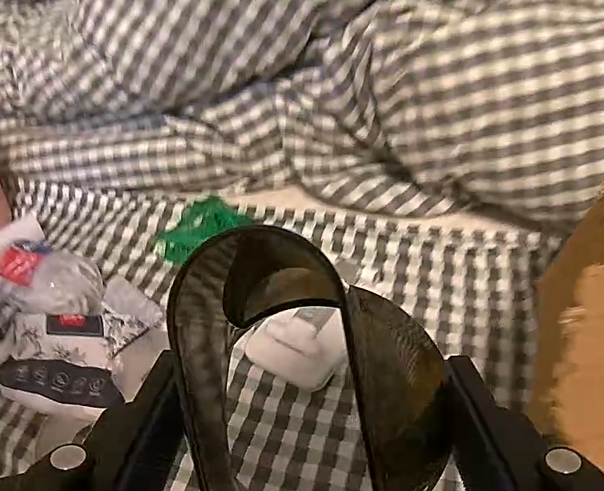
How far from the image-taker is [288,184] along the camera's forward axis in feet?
1.605

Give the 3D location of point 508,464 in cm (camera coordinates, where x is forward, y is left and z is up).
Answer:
(7.3, -3.5, -3.7)

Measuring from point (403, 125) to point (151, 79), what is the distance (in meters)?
0.218

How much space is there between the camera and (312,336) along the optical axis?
0.336 meters

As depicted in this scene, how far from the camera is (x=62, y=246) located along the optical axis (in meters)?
0.444

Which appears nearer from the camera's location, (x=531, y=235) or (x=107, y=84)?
(x=531, y=235)

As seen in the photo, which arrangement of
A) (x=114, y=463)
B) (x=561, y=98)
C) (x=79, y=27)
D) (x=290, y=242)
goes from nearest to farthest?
(x=114, y=463) < (x=290, y=242) < (x=561, y=98) < (x=79, y=27)

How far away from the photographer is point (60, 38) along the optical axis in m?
0.422

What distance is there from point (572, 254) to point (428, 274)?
14.0cm

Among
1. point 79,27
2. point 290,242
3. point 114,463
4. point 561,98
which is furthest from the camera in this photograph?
point 79,27

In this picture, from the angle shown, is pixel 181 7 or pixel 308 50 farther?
pixel 308 50

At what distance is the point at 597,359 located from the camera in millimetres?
157

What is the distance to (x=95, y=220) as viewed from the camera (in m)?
0.469

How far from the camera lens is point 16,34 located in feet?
1.495

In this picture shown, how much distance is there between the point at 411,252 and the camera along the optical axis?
40.0 centimetres

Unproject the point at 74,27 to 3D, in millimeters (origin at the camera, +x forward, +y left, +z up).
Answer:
(398, 216, 203)

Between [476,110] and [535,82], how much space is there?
0.165ft

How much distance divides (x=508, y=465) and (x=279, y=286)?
0.214 ft

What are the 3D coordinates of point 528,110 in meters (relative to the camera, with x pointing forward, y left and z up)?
(0.322, -0.163, 0.097)

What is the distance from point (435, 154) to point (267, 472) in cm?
26.3

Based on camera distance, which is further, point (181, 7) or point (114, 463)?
point (181, 7)

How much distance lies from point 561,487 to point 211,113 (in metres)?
0.437

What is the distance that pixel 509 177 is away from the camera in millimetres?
349
